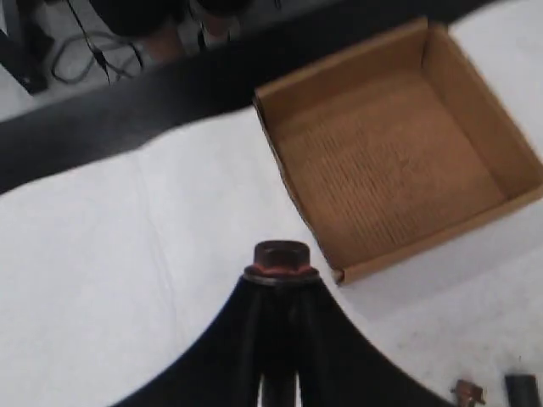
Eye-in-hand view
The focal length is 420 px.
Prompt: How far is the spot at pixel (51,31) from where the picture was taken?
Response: 1441 mm

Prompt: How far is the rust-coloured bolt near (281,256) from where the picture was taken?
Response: 105 mm

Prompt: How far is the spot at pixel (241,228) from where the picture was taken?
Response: 366 mm

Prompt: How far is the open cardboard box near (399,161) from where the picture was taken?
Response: 399 mm

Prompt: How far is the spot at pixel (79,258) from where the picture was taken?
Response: 350 mm

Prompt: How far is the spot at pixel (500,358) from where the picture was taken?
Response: 323 mm

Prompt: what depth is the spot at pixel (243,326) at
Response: 86 mm

